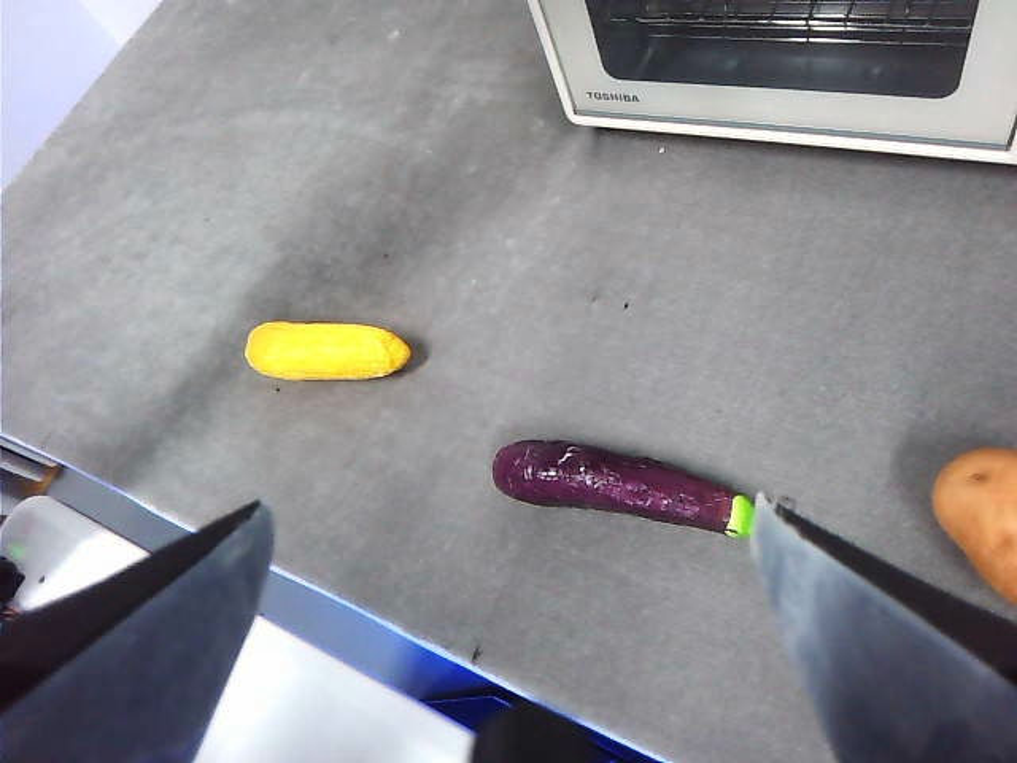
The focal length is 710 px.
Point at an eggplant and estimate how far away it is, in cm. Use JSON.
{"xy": [614, 484], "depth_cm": 40.3}
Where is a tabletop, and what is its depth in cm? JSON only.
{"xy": [477, 205], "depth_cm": 58.6}
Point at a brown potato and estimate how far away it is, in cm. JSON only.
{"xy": [981, 520], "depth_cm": 33.0}
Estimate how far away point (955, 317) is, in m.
0.423
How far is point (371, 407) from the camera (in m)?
0.526
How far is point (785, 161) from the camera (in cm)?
51.2
